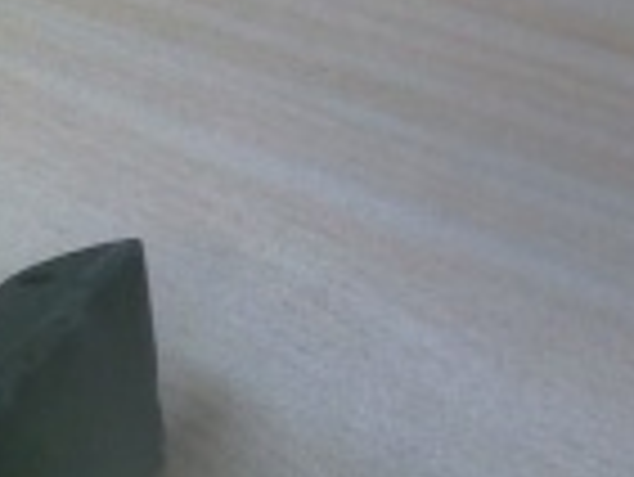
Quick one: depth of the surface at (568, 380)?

0.107 m

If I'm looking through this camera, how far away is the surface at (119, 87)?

0.134 m

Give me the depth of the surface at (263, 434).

0.109 m

